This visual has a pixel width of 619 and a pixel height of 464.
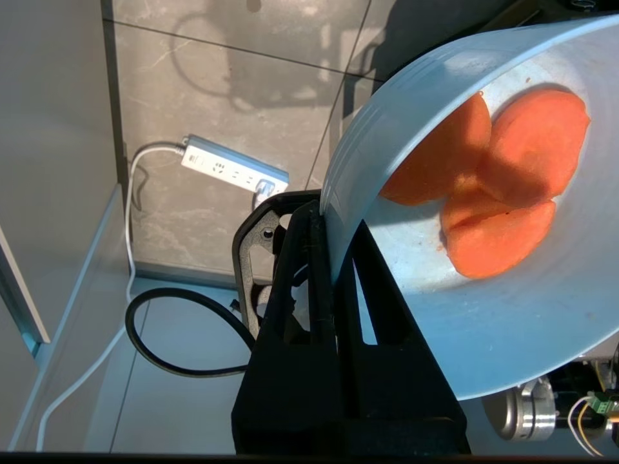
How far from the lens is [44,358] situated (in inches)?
19.67

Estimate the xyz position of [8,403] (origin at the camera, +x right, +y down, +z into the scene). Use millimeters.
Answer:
(-318, 181, 419)

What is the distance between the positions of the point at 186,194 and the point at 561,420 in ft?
2.481

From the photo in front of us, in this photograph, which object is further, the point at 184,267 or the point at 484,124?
the point at 184,267

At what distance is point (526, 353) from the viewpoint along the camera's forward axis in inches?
5.93

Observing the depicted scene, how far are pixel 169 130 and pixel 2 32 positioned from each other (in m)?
0.454

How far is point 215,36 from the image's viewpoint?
64.6 centimetres

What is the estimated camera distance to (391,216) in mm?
152

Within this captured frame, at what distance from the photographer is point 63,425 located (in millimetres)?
581

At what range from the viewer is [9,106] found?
0.339 meters

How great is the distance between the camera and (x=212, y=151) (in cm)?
78.1

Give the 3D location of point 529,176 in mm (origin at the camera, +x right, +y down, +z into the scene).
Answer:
(70, -18, 137)

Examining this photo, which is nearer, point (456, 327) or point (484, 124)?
point (484, 124)

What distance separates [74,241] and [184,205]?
371 millimetres

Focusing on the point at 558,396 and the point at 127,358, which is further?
the point at 127,358

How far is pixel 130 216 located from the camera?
3.063 feet

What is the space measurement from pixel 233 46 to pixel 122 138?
28.5cm
